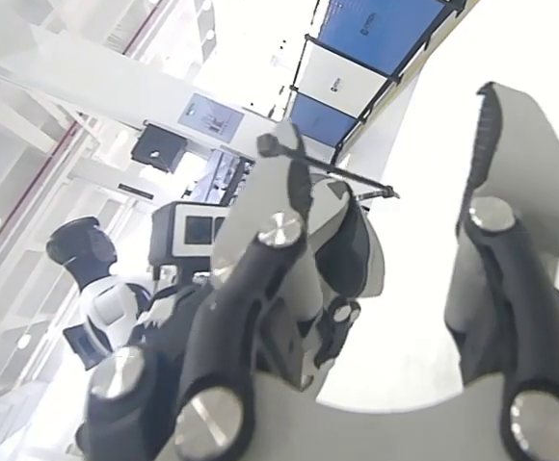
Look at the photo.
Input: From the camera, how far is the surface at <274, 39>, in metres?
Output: 5.703 metres
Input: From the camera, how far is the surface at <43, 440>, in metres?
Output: 5.995 metres
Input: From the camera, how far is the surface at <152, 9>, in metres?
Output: 5.813 metres
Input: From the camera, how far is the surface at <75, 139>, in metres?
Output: 5.786 metres
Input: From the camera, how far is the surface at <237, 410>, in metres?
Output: 0.073 metres
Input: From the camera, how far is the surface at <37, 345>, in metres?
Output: 6.763 metres
